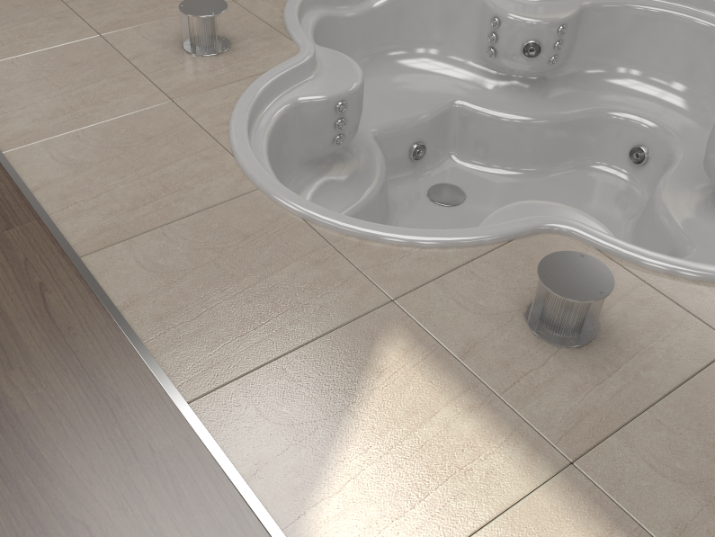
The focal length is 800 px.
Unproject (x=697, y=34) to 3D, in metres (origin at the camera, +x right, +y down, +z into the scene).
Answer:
(1.26, -0.87, 3.01)

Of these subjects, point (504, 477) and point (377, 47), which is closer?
point (504, 477)

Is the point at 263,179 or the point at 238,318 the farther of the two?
the point at 263,179

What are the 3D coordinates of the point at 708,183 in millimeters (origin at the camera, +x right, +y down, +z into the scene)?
(1182, -285, 2727)

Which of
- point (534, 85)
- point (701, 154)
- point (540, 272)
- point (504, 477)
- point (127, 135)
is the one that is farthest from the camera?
point (534, 85)

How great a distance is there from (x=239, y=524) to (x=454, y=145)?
224cm

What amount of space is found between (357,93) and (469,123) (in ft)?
2.55

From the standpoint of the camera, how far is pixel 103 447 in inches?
54.4

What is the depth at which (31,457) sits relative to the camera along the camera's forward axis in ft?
4.46

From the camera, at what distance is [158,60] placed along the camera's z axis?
2451mm

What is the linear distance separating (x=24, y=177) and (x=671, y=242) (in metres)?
1.95

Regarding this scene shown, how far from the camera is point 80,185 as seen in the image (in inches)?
76.8

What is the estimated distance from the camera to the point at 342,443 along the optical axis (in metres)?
1.41

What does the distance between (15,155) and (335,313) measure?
3.26 feet

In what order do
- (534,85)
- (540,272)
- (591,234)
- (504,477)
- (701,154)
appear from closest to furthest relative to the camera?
(504,477) < (540,272) < (591,234) < (701,154) < (534,85)

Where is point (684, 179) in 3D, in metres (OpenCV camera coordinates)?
(1.13, -0.31, 2.79)

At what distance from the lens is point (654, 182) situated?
3.08 metres

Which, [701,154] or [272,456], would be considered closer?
[272,456]

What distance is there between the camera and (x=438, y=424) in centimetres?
146

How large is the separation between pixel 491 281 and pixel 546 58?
156 cm

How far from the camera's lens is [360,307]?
1.68 metres

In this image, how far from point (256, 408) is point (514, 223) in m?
0.79

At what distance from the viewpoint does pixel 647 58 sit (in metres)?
3.16
